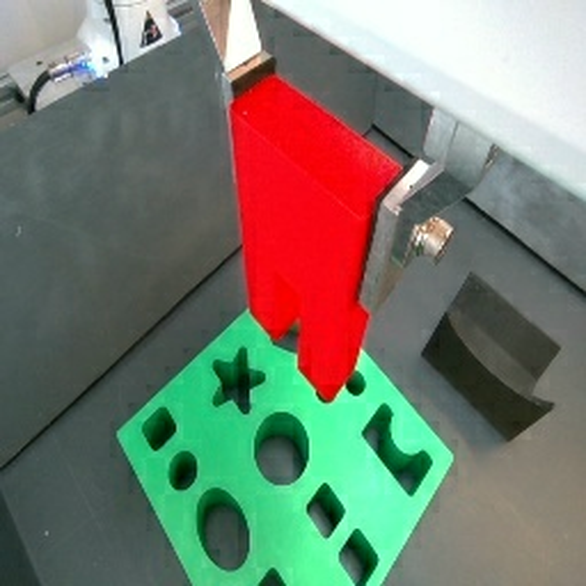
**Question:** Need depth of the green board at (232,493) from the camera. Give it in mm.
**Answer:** Around 316 mm.

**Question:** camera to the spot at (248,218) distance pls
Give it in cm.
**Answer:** Depth: 16.7 cm.

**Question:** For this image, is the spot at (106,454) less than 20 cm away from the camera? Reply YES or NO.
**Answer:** NO

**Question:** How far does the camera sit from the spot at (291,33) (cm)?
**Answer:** Around 46.7 cm.

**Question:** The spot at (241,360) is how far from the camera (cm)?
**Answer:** Around 39.0 cm.

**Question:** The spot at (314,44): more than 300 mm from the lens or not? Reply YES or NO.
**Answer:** YES

